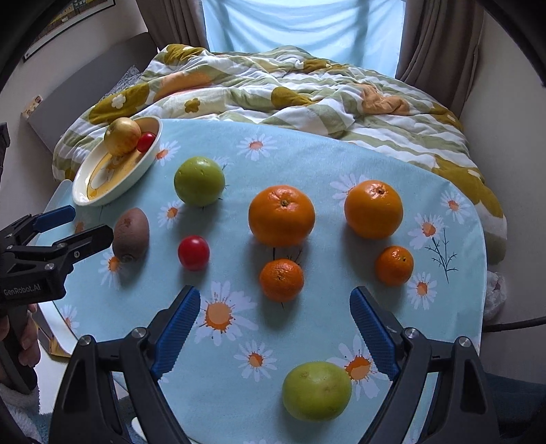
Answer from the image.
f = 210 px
the small mandarin located at (x=281, y=279) observed depth: 157 mm
depth to the pale green fruit located at (x=317, y=391): 100 mm
proximity winner the surface at (x=156, y=332) vs the surface at (x=247, y=104): the surface at (x=156, y=332)
camera proximity the surface at (x=404, y=275) vs the surface at (x=111, y=241): the surface at (x=111, y=241)
